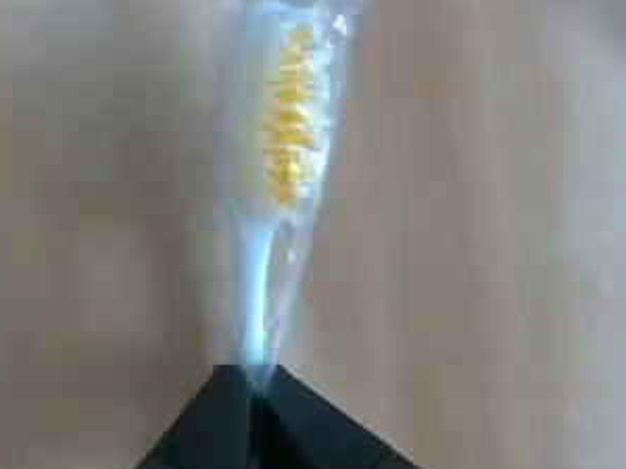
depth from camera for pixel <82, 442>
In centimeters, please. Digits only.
11.1
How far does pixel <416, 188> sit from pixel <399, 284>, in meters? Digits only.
0.017
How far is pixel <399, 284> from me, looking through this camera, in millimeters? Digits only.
127
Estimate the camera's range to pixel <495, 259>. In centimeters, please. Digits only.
13.2
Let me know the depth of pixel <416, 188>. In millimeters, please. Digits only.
125
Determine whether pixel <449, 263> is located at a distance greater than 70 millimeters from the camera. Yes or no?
yes
